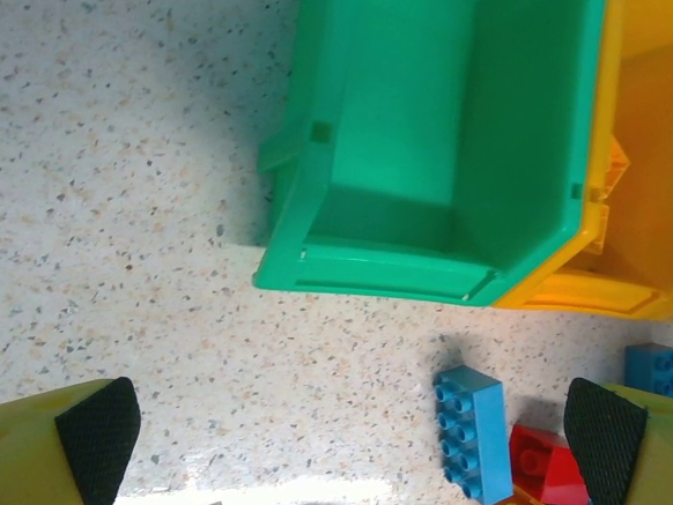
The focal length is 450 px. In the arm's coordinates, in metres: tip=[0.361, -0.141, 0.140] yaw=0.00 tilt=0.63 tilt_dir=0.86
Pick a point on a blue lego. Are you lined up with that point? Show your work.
Blue lego: pixel (475, 448)
Going straight down, the gripper lands at: (236, 312)
Offset right in the picture ~ 0.116 m
Offset up in the picture ~ -0.074 m
Picture right, in the arm's axes = (cos(yaw), sin(yaw)) = (cos(0.00), sin(0.00)) = (1.000, 0.000)
Picture up, in the arm's axes = (-sin(yaw), cos(yaw)) = (0.000, 1.000)
Move = offset right * picture right + offset up * picture up = 0.116 * (1.000, 0.000) + (-0.074) * (0.000, 1.000) = (0.116, -0.074) m
Goal = tip + move = (0.361, -0.141) + (0.116, -0.074) = (0.477, -0.215) m
Distance to move = sqrt(0.116**2 + (-0.074)**2) = 0.138 m
Lined up (within 0.02 m)? 0.138 >= 0.02, so no
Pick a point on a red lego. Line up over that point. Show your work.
Red lego: pixel (542, 460)
Going straight down, the gripper lands at: (236, 312)
Offset right in the picture ~ 0.166 m
Offset up in the picture ~ -0.092 m
Picture right, in the arm's axes = (cos(yaw), sin(yaw)) = (cos(0.00), sin(0.00)) = (1.000, 0.000)
Picture up, in the arm's axes = (-sin(yaw), cos(yaw)) = (0.000, 1.000)
Move = offset right * picture right + offset up * picture up = 0.166 * (1.000, 0.000) + (-0.092) * (0.000, 1.000) = (0.166, -0.092) m
Goal = tip + move = (0.361, -0.141) + (0.166, -0.092) = (0.527, -0.233) m
Distance to move = sqrt(0.166**2 + (-0.092)**2) = 0.190 m
Lined up already (within 0.02 m)? 0.190 >= 0.02, so no
